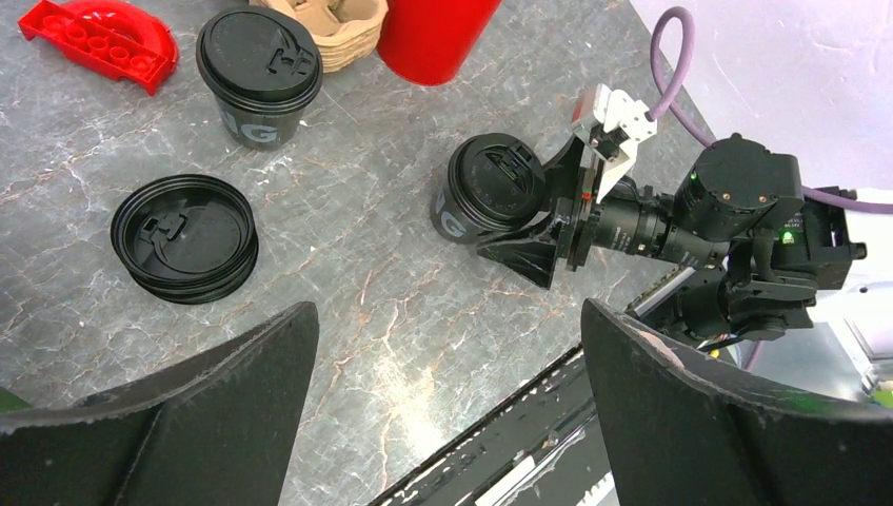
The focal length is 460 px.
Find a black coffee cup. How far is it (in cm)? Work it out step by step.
Position in the image: (258, 60)
Edges: (216, 95), (317, 47)
Size in the image = sqrt((317 - 216)^2 + (95 - 47)^2) = 112 px
Physical size: about 8.2 cm
Distance from the camera = focal length * physical size / size in the image = 460 * 8.2 / 112 = 33.7 cm
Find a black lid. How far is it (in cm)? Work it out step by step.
Position in the image: (184, 234)
Edges: (172, 176), (197, 303)
Size in the image = sqrt((197 - 172)^2 + (303 - 176)^2) = 129 px
Physical size: about 10.1 cm
Distance from the camera = focal length * physical size / size in the image = 460 * 10.1 / 129 = 36.0 cm
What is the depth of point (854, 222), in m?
0.33
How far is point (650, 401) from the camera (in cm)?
9.6
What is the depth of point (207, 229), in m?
0.34
